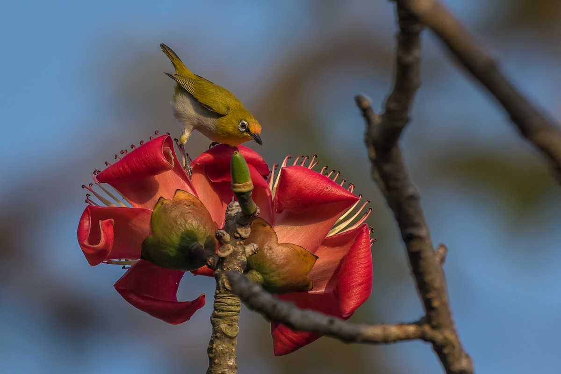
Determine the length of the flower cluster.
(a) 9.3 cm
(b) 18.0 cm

b

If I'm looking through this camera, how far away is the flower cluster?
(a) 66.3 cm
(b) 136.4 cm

a

